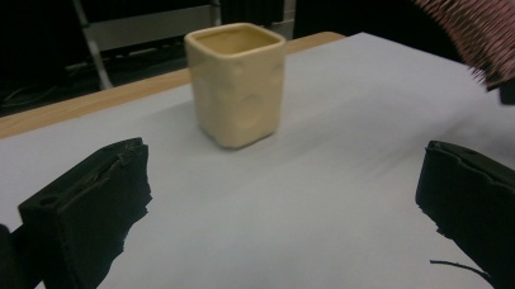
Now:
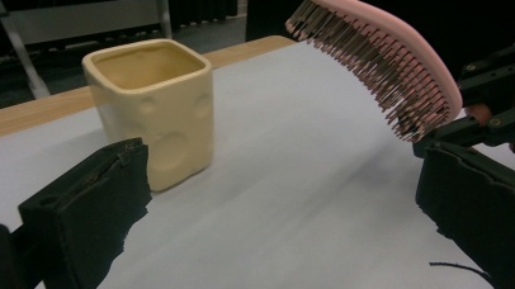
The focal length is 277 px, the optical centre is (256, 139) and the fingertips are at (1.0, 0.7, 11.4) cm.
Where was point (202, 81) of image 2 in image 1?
[278, 52]
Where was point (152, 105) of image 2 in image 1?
[242, 68]
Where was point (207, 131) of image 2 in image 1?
[278, 98]
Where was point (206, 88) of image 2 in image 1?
[280, 58]
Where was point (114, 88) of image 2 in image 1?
[214, 53]
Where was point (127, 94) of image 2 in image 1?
[224, 58]
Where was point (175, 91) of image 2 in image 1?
[258, 59]
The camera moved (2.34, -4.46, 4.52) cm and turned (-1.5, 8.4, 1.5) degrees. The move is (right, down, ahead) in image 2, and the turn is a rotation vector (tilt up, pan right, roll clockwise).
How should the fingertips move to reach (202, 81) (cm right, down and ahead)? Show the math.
In image 1: (278, 52)
Lens distortion: small
Corrected for the turn = (278, 52) rotated by (1.5, -8.4, -1.5) degrees = (235, 44)
Shift in y = 44 - 81 = -37 px
Pixels from centre = 44 - 139 = -95 px
Depth = (focal length × move down - pixels from centre × move ahead) / shift = (277 × (-4.46) - (-95) × 4.52) / (-37) = (-1235.42 - (-429.4)) / (-37) = -806.02 / (-37) = 21.8 cm
Right of the camera = (x - centre x) × depth / focal length = (202 - 256) × 21.8 / 277 = -4.2 cm
Down from the camera = (y - centre y) × depth / focal length = (81 - 139) × 21.8 / 277 = -4.6 cm
From the fingertips = (right, down, depth) - fingertips = (-4.2, -4.6, 21.8) - (1.0, 0.7, 11.4) = (-5.2, -5.3, 10.4) cm
Between the fingers? no
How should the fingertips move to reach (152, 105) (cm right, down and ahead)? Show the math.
In image 1: (242, 68)
Lens distortion: small
Corrected for the turn = (242, 68) rotated by (1.5, -8.4, -1.5) degrees = (198, 60)
Shift in x = 198 - 152 = 46 px
Pixels from centre = 198 - 256 = -58 px
Depth = (focal length × move right - pixels from centre × move ahead) / shift = (277 × 2.34 - (-58) × 4.52) / 46 = (648.18 - (-262.16)) / 46 = 910.34 / 46 = 19.8 cm
Right of the camera = (x - centre x) × depth / focal length = (152 - 256) × 19.8 / 277 = -7.4 cm
Down from the camera = (y - centre y) × depth / focal length = (105 - 139) × 19.8 / 277 = -2.4 cm
From the fingertips = (right, down, depth) - fingertips = (-7.4, -2.4, 19.8) - (1.0, 0.7, 11.4) = (-8.4, -3.1, 8.4) cm
Between the fingers? no
